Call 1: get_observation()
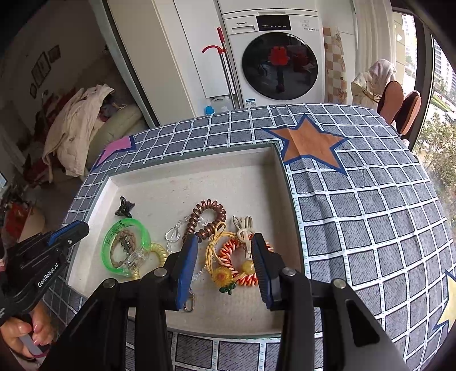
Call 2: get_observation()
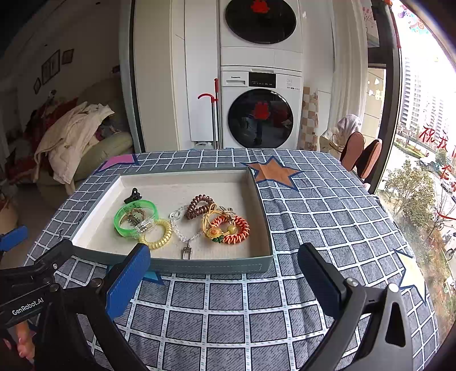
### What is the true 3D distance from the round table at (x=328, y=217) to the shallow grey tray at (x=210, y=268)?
22.1 cm

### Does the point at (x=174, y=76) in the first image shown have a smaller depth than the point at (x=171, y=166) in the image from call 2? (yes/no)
no

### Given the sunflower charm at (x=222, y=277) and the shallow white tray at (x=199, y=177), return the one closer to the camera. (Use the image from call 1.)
the sunflower charm

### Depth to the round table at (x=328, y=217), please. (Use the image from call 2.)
27.0 cm

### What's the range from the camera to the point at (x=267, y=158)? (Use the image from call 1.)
23.1 cm

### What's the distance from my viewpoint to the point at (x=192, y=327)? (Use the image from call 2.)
14.2 cm

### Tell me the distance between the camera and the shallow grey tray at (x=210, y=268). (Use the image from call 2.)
18.5 cm

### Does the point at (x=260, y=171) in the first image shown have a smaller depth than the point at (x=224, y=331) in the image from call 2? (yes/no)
no

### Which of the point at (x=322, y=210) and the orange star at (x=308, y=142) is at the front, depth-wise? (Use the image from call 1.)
the point at (x=322, y=210)

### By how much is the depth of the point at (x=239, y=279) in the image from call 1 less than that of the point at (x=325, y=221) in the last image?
12.1 cm

